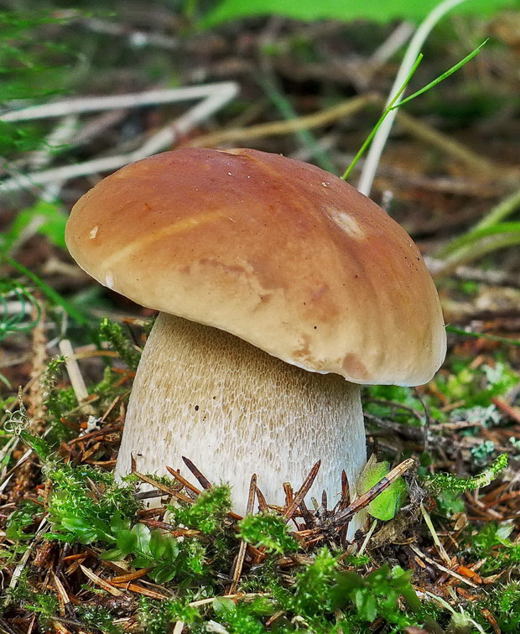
<question>The small stick at pixel (243,543) length?
(1) 34 millimetres
(2) 50 millimetres</question>
<answer>(1) 34 millimetres</answer>
<question>The mushroom stalk base at pixel (240,416) length?
(1) 102 millimetres
(2) 48 millimetres
(3) 150 millimetres
(4) 70 millimetres</question>
<answer>(4) 70 millimetres</answer>
<question>What gripper opening do I need for the green leaf at pixel (387,496)?
(1) 13 millimetres
(2) 25 millimetres</question>
<answer>(1) 13 millimetres</answer>
<question>What's the camera's distance to the mushroom stalk base at pixel (240,416)?
(1) 57 millimetres
(2) 255 millimetres
(3) 27 millimetres
(4) 121 millimetres</question>
<answer>(2) 255 millimetres</answer>
<question>the depth at the green plant sprout at pixel (407,100)?
(1) 833 millimetres
(2) 276 millimetres
(3) 159 millimetres
(4) 480 millimetres</question>
<answer>(2) 276 millimetres</answer>
